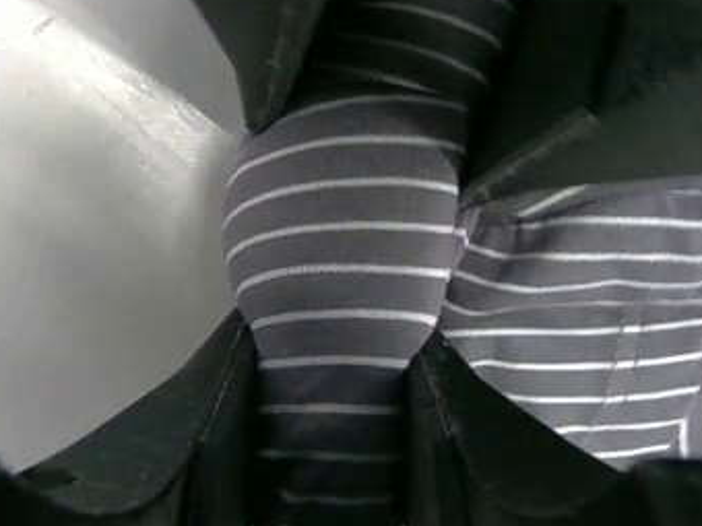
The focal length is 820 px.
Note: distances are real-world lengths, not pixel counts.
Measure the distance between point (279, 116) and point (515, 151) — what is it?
3.9 centimetres

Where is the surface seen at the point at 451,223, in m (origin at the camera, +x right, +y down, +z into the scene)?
(0.015, -0.006, 0.122)

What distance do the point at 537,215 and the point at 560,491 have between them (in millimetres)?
75

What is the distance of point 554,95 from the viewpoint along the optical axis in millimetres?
95

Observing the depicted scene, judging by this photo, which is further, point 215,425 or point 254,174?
point 254,174

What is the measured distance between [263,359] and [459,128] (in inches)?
1.80

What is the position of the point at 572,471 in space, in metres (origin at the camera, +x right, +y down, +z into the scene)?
(0.021, 0.020, 0.079)

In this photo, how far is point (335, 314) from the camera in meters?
0.12

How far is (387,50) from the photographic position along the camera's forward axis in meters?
0.12

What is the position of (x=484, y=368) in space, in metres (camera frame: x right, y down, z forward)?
(0.024, 0.019, 0.149)

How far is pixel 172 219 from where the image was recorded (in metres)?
0.15

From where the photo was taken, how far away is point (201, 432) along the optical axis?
0.294 feet

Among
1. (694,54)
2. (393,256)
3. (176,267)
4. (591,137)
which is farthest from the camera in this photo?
(176,267)

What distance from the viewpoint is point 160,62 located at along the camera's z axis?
14.2 cm

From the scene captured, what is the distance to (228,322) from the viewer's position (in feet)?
0.45

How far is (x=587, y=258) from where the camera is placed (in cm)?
14.1

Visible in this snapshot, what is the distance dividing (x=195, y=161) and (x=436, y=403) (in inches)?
2.75

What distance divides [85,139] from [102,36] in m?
0.02

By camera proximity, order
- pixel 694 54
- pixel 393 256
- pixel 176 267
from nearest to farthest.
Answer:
pixel 694 54, pixel 393 256, pixel 176 267

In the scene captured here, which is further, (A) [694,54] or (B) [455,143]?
(B) [455,143]

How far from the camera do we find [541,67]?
10.4 centimetres

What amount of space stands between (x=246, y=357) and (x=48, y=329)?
0.150ft

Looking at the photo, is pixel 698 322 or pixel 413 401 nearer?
pixel 413 401
